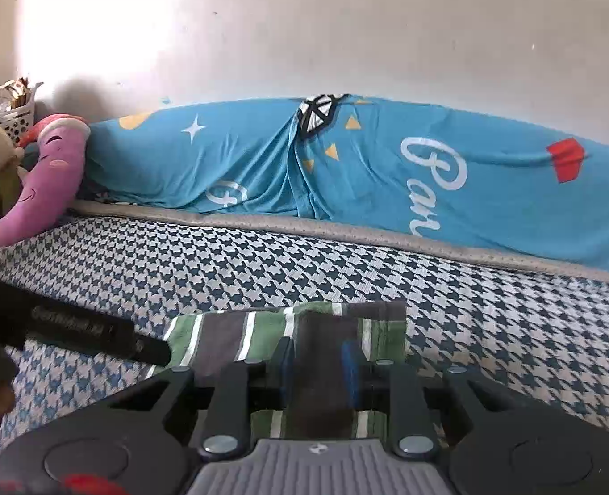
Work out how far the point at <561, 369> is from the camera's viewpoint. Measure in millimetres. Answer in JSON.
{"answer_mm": 203}

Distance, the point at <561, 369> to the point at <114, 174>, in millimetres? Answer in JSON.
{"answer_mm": 743}

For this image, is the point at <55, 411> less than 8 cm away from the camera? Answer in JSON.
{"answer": false}

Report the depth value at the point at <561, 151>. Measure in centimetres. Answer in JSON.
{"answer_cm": 31.1}

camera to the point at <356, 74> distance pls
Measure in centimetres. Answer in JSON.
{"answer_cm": 45.4}

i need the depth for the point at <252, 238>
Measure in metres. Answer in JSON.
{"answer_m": 0.429}

